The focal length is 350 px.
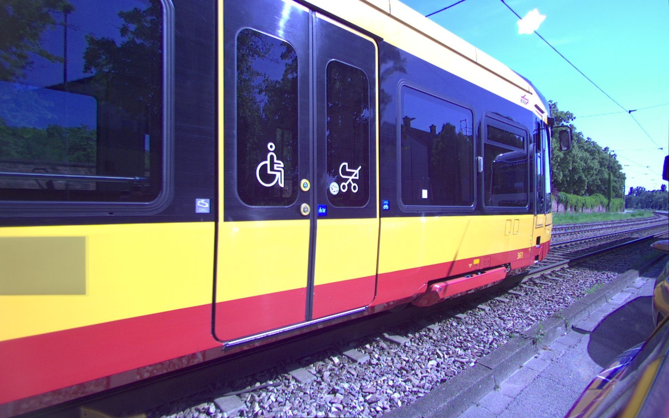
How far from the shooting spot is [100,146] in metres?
1.79

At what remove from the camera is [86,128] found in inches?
66.3

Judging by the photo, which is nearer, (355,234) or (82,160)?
(82,160)

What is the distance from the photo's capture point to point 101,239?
5.85ft

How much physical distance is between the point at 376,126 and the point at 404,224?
3421 mm

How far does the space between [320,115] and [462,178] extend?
2.59 m

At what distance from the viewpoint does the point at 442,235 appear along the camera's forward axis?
383cm

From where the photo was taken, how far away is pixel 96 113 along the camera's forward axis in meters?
1.72

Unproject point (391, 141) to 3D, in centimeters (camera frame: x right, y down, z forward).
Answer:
(117, -117, 661)

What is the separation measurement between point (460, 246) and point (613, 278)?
5210 mm

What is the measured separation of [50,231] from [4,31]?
87 cm

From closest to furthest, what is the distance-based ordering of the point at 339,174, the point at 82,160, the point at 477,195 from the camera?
the point at 82,160 < the point at 339,174 < the point at 477,195

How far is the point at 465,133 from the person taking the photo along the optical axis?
13.4 ft

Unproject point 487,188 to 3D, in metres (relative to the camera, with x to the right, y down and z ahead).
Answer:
(2.35, -0.23, 5.17)

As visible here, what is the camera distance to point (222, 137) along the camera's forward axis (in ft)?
7.15

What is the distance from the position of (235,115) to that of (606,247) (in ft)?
48.6

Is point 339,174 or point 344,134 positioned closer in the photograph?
point 339,174

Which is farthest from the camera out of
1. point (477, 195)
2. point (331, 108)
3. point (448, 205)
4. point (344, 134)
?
point (344, 134)

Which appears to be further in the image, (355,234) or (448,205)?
(448,205)

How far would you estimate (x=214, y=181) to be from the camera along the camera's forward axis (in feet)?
7.22

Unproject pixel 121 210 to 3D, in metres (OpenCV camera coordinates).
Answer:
(-1.09, 0.03, 1.80)

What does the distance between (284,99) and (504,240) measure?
3853 millimetres

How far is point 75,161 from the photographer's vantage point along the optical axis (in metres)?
1.72
